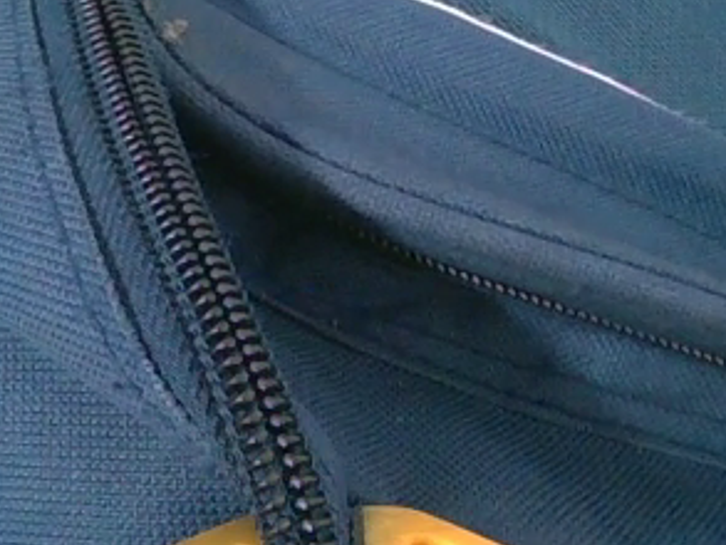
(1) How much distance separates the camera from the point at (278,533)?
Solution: 0.078 metres
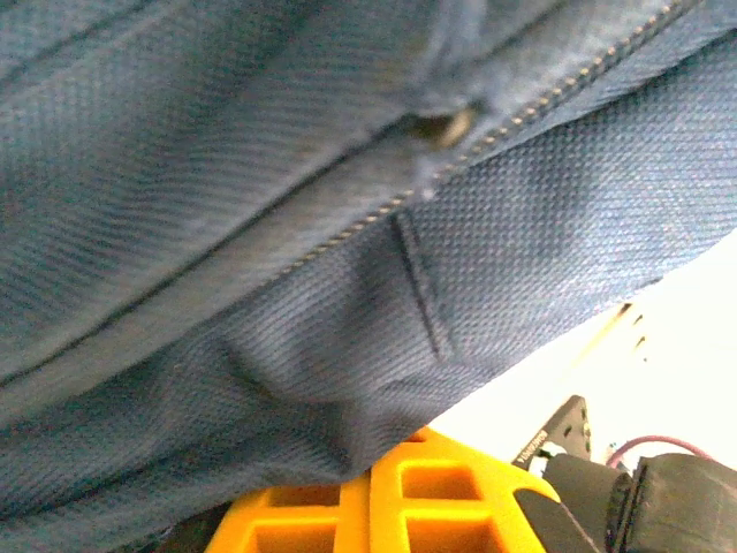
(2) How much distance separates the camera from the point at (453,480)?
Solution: 0.072 metres
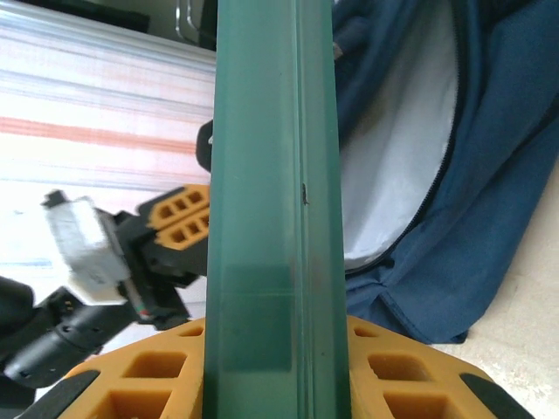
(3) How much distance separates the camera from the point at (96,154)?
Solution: 0.789 metres
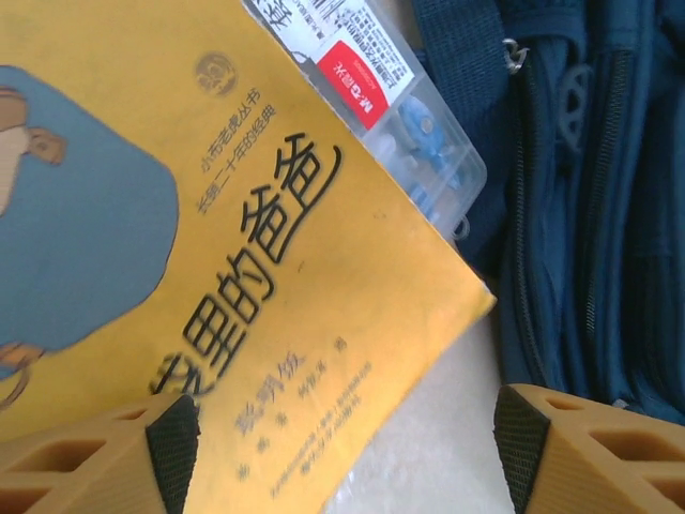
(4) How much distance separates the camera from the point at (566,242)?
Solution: 0.162 metres
